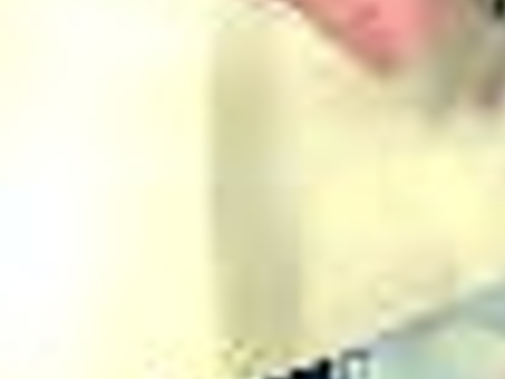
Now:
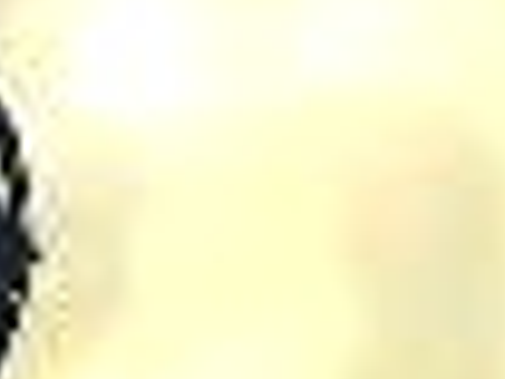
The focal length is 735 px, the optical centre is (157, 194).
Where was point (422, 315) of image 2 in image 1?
out of view
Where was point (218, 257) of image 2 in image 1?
out of view
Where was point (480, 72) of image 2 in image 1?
[15, 77]
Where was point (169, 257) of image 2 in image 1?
out of view
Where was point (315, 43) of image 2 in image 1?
out of view
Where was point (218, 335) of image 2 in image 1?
out of view
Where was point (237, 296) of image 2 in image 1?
out of view
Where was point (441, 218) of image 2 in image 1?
out of view
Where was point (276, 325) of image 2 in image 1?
out of view
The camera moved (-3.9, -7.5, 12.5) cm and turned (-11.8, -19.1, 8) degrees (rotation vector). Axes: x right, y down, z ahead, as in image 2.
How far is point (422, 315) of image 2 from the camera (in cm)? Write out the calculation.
Same point in image 1: out of view, so can't triangulate
Estimated depth ≈ 15.9 cm
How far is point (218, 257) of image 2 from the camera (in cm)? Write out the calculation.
Same point in image 1: out of view, so can't triangulate
Estimated depth ≈ 13.4 cm
